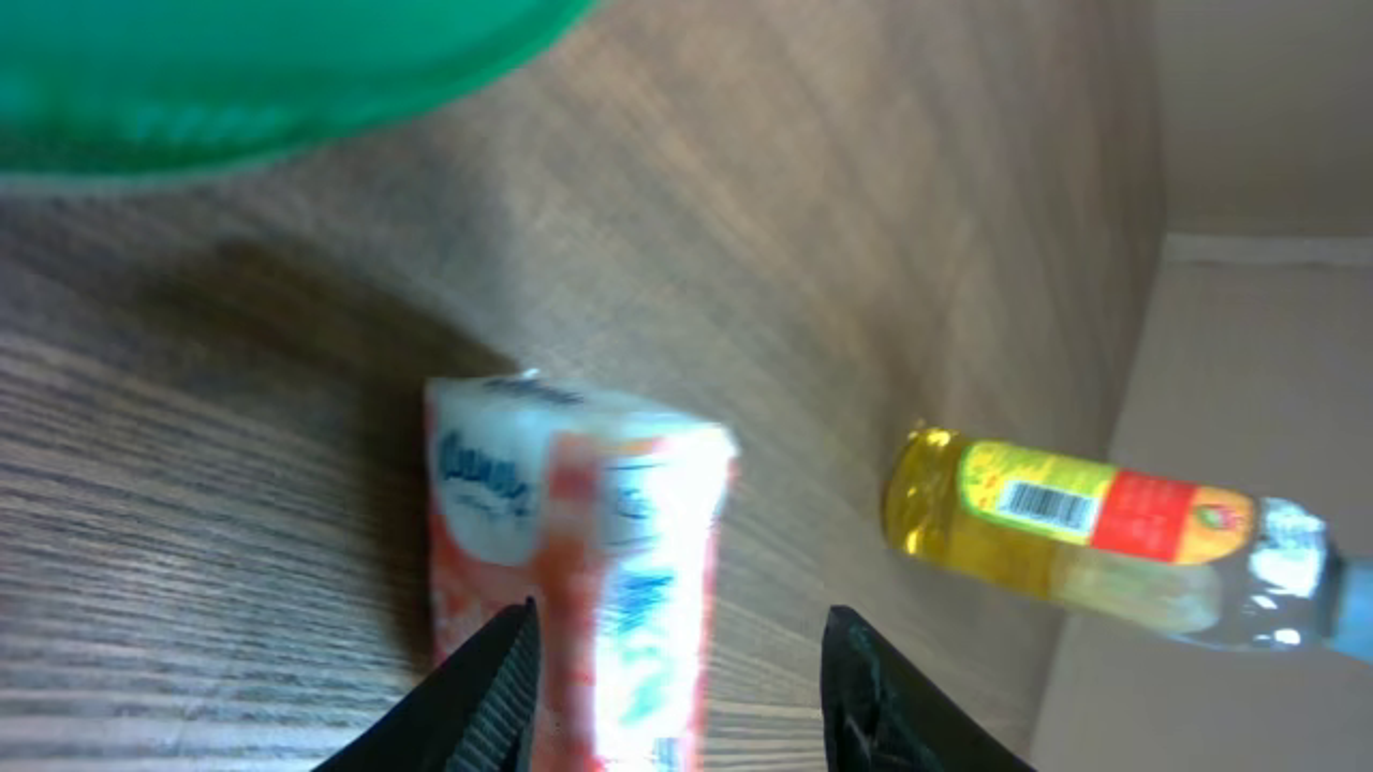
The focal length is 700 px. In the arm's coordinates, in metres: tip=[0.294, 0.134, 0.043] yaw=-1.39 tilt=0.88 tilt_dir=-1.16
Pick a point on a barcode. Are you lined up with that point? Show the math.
Barcode: pixel (1056, 507)
Spot straight below the gripper: (647, 624)
Gap right in the picture ≈ 0.200 m
Gap up in the picture ≈ -0.047 m, ignoring height (the point only appears above the landing spot because of the viewpoint)
Picture right, in the arm's axes = (cos(yaw), sin(yaw)) = (cos(-1.39), sin(-1.39)) = (0.180, -0.984)
Picture up, in the arm's axes = (-sin(yaw), cos(yaw)) = (0.984, 0.180)
Move = gap right · picture right + gap up · picture up = 0.200 · (0.180, -0.984) + (-0.047) · (0.984, 0.180) = (-0.010, -0.205) m
Target = tip + move = (0.294, 0.134) + (-0.010, -0.205) = (0.284, -0.071) m
Length of the move = √((-0.010)² + (-0.205)²) = 0.205 m
Lined up (within 0.02 m)? 0.205 ≥ 0.02, so no
